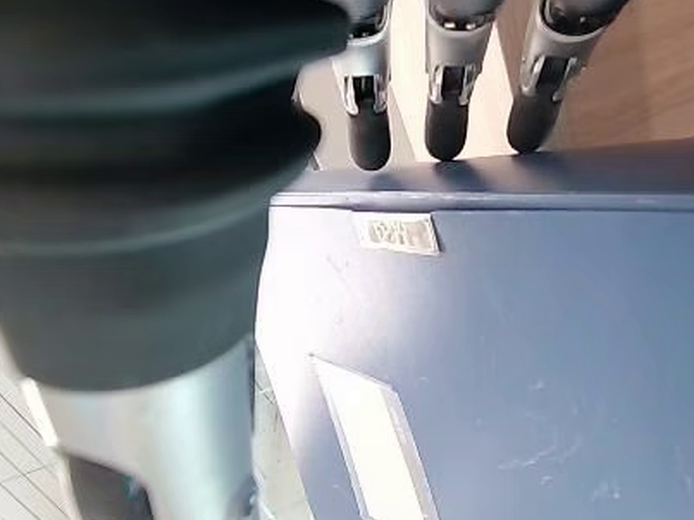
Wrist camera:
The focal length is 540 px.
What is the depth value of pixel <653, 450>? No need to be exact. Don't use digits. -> four inches
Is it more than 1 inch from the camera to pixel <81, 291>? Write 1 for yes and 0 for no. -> 1
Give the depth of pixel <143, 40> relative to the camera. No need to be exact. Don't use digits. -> two inches
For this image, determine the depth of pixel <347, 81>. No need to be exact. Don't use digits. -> five inches
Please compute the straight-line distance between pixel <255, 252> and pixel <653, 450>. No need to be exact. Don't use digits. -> three inches
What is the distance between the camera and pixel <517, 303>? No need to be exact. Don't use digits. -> four inches
